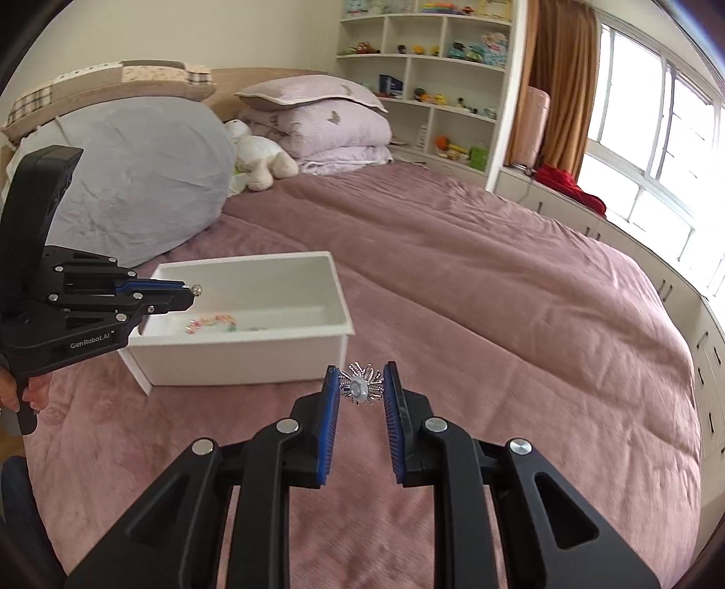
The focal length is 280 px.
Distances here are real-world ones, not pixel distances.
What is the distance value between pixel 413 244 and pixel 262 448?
0.582 metres

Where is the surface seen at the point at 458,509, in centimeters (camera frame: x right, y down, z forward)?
(2.0, 4.3, 4.3)

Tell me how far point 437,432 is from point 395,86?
181.3 cm

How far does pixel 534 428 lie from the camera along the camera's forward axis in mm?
292

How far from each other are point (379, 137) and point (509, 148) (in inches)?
35.88

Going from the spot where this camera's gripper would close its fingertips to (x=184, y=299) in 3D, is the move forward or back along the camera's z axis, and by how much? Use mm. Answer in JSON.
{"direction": "forward", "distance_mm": 45}

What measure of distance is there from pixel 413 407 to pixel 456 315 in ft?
1.277

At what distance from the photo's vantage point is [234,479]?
0.058 m

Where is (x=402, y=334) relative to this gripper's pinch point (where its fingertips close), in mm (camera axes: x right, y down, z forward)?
(59, 13, 286)

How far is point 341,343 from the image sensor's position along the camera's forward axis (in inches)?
12.49

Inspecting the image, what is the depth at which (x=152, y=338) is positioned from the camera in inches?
9.69

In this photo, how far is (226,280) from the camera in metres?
0.403

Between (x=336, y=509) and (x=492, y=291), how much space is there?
1.451 feet

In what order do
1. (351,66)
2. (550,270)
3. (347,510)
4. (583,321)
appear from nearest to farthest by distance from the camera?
(347,510)
(583,321)
(550,270)
(351,66)

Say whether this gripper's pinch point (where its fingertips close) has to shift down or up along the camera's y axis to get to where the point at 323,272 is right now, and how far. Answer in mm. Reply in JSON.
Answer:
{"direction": "up", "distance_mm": 82}

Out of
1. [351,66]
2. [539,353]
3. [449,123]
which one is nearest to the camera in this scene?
[539,353]

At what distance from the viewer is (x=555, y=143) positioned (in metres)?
1.339

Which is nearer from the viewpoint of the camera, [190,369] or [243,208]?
[190,369]

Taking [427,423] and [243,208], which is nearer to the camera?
[427,423]

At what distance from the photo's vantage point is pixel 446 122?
4.090ft

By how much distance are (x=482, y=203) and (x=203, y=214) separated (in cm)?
98.4

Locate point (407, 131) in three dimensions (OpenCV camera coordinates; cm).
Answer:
(26.6, -102.3, 144.0)

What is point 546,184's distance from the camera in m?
1.366

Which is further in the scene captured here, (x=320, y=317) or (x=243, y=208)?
(x=243, y=208)

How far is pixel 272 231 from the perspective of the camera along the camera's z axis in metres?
0.636

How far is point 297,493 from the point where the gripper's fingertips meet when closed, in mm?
193

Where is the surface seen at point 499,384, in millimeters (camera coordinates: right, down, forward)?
(193, 118, 348)
